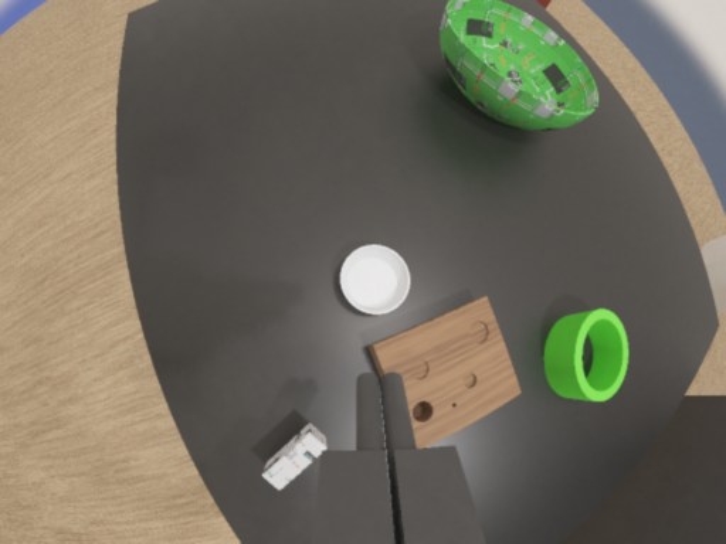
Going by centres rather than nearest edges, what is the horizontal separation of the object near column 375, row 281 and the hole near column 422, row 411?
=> Around 0.12 metres
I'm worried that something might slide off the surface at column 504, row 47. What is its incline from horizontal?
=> Around 52 degrees
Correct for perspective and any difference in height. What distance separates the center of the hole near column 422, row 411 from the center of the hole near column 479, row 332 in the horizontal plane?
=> Around 0.08 metres
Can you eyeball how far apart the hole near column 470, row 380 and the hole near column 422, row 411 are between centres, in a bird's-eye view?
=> Around 0.05 metres
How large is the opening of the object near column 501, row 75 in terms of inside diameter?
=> Around 0.22 metres
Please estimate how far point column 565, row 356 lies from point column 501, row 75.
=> Around 0.28 metres
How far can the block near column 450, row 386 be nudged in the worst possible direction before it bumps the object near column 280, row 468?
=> Around 0.06 metres
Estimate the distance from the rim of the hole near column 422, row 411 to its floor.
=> Around 0.02 metres
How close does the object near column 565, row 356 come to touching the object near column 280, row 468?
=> Around 0.23 metres
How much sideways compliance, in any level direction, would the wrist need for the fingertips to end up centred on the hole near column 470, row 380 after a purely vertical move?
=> Around 0.10 metres
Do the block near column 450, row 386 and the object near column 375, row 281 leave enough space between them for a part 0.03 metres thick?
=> No
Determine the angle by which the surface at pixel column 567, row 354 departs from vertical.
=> Around 1 degree
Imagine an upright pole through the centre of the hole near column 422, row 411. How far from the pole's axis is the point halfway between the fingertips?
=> Around 0.07 metres
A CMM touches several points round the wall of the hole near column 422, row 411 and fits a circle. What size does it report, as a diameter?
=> Around 0.02 metres
